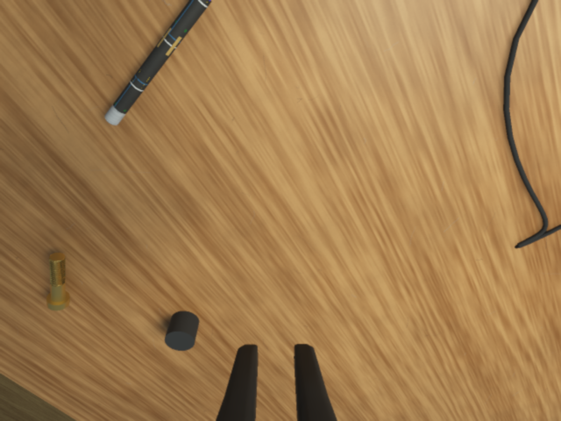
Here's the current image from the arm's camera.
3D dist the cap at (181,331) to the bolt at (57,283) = 5 in.
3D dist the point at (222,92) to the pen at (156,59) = 2 in.
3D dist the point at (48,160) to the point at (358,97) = 9 in.
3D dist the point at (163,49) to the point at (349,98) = 5 in.
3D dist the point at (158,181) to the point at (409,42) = 8 in.
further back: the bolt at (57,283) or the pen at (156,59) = The bolt.
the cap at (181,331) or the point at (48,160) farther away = The cap at (181,331).
